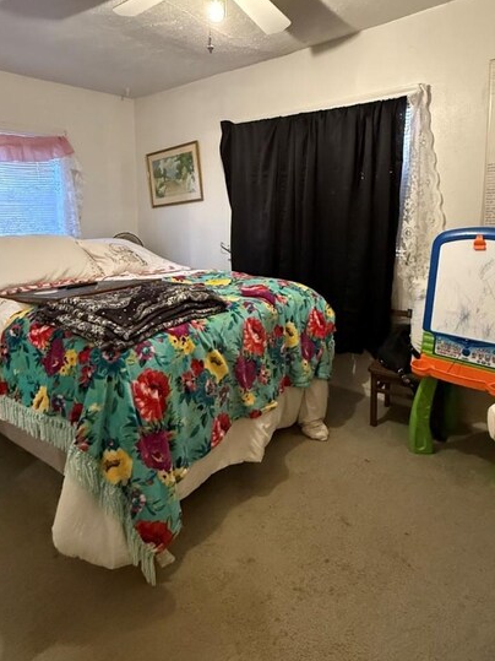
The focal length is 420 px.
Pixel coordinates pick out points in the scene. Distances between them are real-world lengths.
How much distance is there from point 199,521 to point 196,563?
0.21 meters

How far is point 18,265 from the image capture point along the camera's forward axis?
7.68 feet

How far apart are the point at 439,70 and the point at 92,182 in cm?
283

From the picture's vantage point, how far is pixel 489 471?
7.18ft

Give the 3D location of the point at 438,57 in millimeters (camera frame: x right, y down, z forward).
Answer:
(1088, -1574, 2204)

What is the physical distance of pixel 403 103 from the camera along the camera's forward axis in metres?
2.33

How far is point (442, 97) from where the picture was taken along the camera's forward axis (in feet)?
7.41

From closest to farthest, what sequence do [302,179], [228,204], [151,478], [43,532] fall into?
1. [151,478]
2. [43,532]
3. [302,179]
4. [228,204]

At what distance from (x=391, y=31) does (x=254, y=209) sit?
1.43m

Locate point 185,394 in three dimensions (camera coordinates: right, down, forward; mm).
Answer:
(-235, 215, 1600)

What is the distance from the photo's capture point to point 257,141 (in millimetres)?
2928

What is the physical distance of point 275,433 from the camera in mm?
2512

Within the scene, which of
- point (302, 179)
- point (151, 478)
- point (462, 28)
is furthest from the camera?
point (302, 179)

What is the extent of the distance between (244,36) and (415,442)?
2.57 metres

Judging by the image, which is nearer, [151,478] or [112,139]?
[151,478]

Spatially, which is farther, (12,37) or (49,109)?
(49,109)

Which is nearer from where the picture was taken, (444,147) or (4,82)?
(444,147)

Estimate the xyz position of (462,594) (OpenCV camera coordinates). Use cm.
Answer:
(70, 83, 156)

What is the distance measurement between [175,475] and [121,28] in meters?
2.45

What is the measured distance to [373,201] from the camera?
8.35ft

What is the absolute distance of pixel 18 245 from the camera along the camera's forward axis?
2.43m

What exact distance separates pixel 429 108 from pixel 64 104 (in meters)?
2.83

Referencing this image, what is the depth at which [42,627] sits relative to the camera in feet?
4.64
